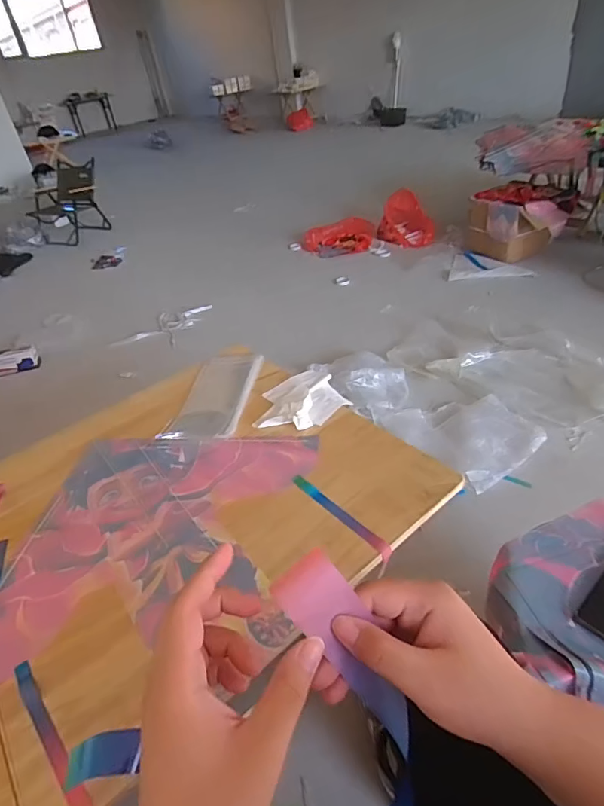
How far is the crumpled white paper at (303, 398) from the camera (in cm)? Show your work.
Edge pixels: (253, 425), (331, 378)
Real span ≈ 21.6 cm
Span in pixels = √((331 − 253)² + (425 − 378)²) = 91 px
Focal length ≈ 470 px
Depth = focal length × real span / span in pixels = 470 × 21.6 / 91 = 111.6 cm
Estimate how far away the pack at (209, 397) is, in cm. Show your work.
Edge pixels: (157, 437), (263, 357)
Real span ≈ 33.2 cm
Span in pixels = √((263 − 157)² + (437 − 357)²) = 133 px
Depth = focal length × real span / span in pixels = 470 × 33.2 / 133 = 117.3 cm
